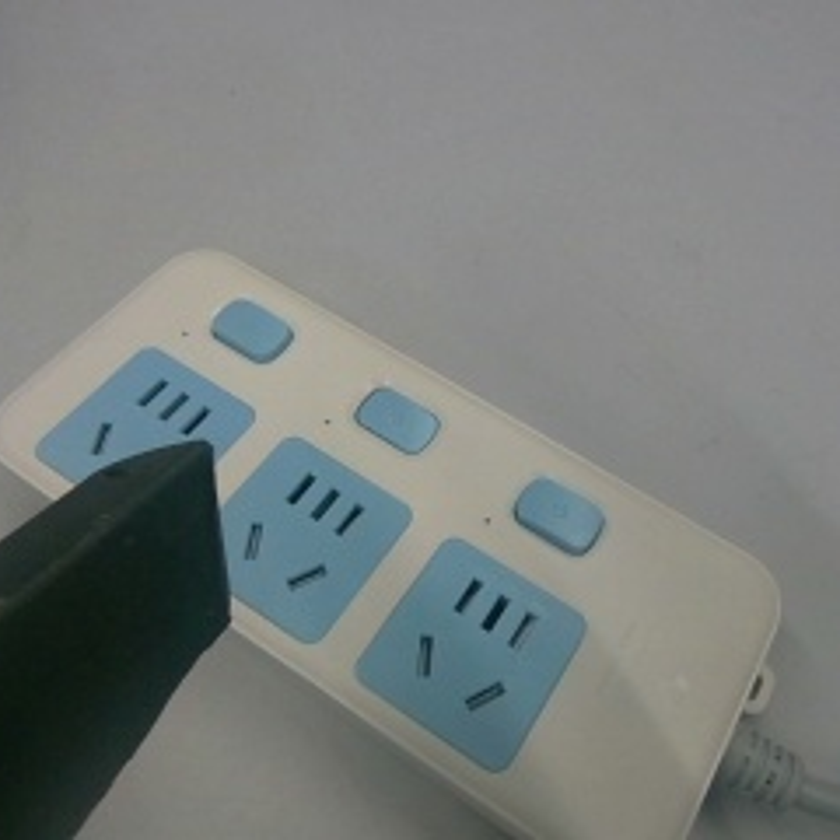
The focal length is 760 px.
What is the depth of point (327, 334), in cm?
17.9
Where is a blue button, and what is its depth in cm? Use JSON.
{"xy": [561, 516], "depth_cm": 15.8}
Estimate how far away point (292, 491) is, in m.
0.158
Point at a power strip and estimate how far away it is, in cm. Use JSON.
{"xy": [502, 603], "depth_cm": 15.1}
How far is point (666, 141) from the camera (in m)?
0.266
